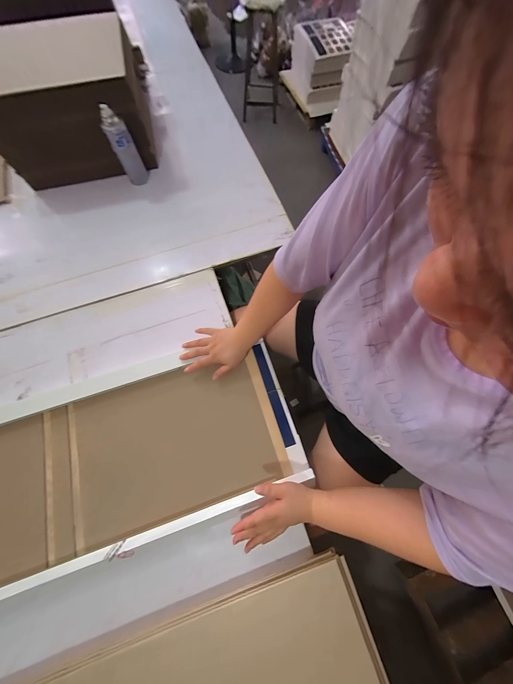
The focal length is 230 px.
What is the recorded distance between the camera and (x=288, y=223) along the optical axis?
0.69 metres

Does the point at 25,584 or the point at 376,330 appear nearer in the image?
the point at 376,330

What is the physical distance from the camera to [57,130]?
0.63m

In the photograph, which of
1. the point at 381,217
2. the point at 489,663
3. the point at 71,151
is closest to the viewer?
the point at 381,217

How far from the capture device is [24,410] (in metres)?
0.52

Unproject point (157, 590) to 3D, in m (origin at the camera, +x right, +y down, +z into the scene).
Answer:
(-0.189, 0.476, 0.431)

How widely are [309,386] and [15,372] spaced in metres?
1.14

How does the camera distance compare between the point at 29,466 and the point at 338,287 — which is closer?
the point at 338,287

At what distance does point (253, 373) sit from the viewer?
556 mm

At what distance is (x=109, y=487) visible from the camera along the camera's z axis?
0.50 meters

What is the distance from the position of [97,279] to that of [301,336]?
2.025 ft

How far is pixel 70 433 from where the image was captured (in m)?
0.53

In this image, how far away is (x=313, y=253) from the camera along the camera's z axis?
11.88 inches

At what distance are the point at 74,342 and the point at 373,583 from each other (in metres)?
1.60

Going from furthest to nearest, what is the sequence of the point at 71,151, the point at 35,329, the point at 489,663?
the point at 489,663
the point at 71,151
the point at 35,329

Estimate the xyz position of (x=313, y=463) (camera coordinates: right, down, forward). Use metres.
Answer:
(0.146, 0.310, 0.575)

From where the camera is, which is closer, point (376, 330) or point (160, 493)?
point (376, 330)

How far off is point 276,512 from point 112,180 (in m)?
1.09

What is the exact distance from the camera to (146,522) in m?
0.47

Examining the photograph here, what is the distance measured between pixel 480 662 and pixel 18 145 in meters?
2.38

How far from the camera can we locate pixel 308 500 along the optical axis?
0.40 meters

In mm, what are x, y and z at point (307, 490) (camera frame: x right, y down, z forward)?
(93, 273, 413)

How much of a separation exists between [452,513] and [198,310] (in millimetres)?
604
